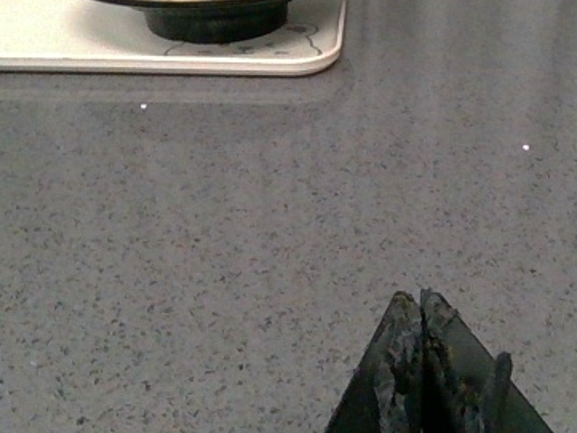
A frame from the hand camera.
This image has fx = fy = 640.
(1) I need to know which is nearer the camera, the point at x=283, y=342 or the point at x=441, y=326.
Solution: the point at x=441, y=326
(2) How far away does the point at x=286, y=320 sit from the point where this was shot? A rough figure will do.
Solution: 24 cm
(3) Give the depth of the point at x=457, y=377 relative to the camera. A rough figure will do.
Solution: 8 cm
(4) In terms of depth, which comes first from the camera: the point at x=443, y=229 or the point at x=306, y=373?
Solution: the point at x=306, y=373
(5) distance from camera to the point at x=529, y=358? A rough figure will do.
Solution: 22 cm
